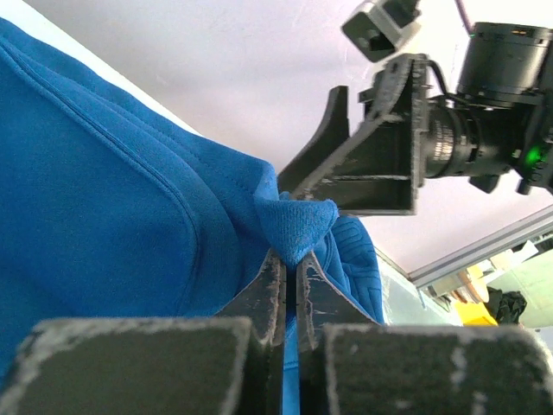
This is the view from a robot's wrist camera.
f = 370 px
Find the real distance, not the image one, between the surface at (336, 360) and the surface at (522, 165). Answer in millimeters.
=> 309 millimeters
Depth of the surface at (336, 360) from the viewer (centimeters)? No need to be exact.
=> 3 centimeters
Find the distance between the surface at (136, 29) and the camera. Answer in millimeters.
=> 414 millimeters
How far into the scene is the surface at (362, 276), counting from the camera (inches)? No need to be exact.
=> 20 inches
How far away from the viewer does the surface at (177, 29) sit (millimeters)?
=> 417 millimeters
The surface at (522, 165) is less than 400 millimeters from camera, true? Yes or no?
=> yes
